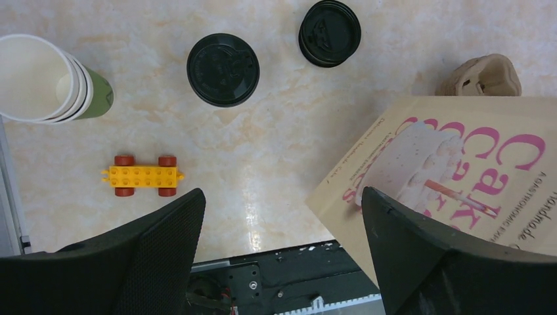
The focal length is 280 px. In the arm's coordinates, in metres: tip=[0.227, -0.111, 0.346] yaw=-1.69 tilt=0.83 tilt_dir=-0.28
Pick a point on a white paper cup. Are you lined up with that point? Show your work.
White paper cup: at (39, 88)
Going straight down, the gripper lands at: (249, 157)
Gap right in the picture ≈ -0.233 m
Gap up in the picture ≈ 0.085 m
Picture right, in the arm's axes = (cos(yaw), sin(yaw)) = (cos(-1.69), sin(-1.69)) = (-0.119, -0.993)
Picture up, in the arm's axes = (-sin(yaw), cos(yaw)) = (0.993, -0.119)
Move = gap right × picture right + gap up × picture up = -0.233 × (-0.119, -0.993) + 0.085 × (0.993, -0.119) = (0.112, 0.221) m
Goal = tip + move = (0.227, -0.111) + (0.112, 0.221) = (0.339, 0.110) m
Length of the move = √(0.112² + 0.221²) = 0.248 m
Lined up (within 0.02 m)? 0.248 ≥ 0.02, so no
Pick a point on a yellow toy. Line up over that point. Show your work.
Yellow toy: at (130, 176)
Going straight down, the gripper lands at: (249, 157)
Gap right in the picture ≈ -0.180 m
Gap up in the picture ≈ -0.026 m
Picture right, in the arm's axes = (cos(yaw), sin(yaw)) = (cos(-1.69), sin(-1.69)) = (-0.119, -0.993)
Picture up, in the arm's axes = (-sin(yaw), cos(yaw)) = (0.993, -0.119)
Move = gap right × picture right + gap up × picture up = -0.180 × (-0.119, -0.993) + (-0.026) × (0.993, -0.119) = (-0.004, 0.182) m
Goal = tip + move = (0.227, -0.111) + (-0.004, 0.182) = (0.223, 0.071) m
Length of the move = √((-0.004)² + 0.182²) = 0.182 m
Already lined up (within 0.02 m)? 0.182 ≥ 0.02, so no
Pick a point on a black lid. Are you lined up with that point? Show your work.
Black lid: at (223, 65)
Going straight down, the gripper lands at: (249, 157)
Gap right in the picture ≈ -0.038 m
Gap up in the picture ≈ 0.120 m
Picture right, in the arm's axes = (cos(yaw), sin(yaw)) = (cos(-1.69), sin(-1.69)) = (-0.119, -0.993)
Picture up, in the arm's axes = (-sin(yaw), cos(yaw)) = (0.993, -0.119)
Move = gap right × picture right + gap up × picture up = -0.038 × (-0.119, -0.993) + 0.120 × (0.993, -0.119) = (0.124, 0.023) m
Goal = tip + move = (0.227, -0.111) + (0.124, 0.023) = (0.351, -0.088) m
Length of the move = √(0.124² + 0.023²) = 0.126 m
Lined up (within 0.02 m)? 0.126 ≥ 0.02, so no
